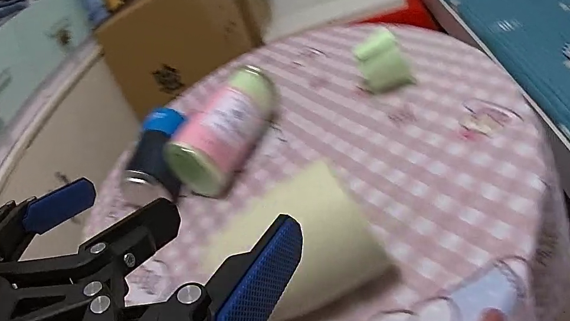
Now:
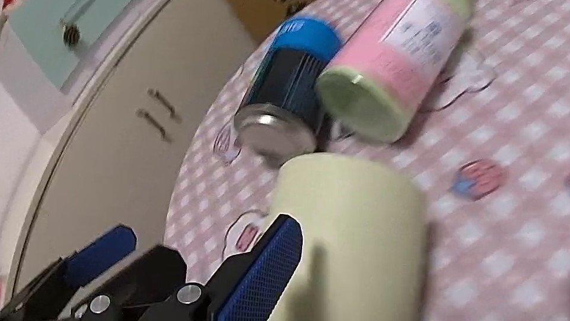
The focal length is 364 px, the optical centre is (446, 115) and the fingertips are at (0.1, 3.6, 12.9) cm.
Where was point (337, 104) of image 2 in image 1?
[180, 170]
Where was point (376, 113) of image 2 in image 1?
[201, 174]
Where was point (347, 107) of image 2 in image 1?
[186, 172]
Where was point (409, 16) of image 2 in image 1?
[218, 106]
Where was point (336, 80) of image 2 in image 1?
[174, 153]
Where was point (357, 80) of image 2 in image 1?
[187, 152]
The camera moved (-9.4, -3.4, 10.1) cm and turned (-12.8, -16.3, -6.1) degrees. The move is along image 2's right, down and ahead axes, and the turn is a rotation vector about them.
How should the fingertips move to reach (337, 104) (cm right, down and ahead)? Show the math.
In image 1: (180, 170)
Lens distortion: too large to triangulate
Depth by eye ≈ 24.2 cm
Right of the camera ≈ -7.5 cm
Down from the camera ≈ -0.8 cm
From the fingertips = (right, down, depth) - fingertips = (-7.5, -0.8, 24.2) - (0.1, 3.6, 12.9) = (-7.6, -4.4, 11.3) cm
Is that point where the fingertips would close? no
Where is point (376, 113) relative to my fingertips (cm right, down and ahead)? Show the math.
In image 1: (201, 174)
Lens distortion: too large to triangulate
Depth by eye ≈ 23.0 cm
Right of the camera = (x - centre x) × depth / focal length = (376 - 446) × 23.0 / 364 = -4.4 cm
Down from the camera = (y - centre y) × depth / focal length = (113 - 115) × 23.0 / 364 = -0.1 cm
From the fingertips = (right, down, depth) - fingertips = (-4.4, -0.1, 23.0) - (0.1, 3.6, 12.9) = (-4.5, -3.7, 10.1) cm
Is that point where the fingertips would close? no
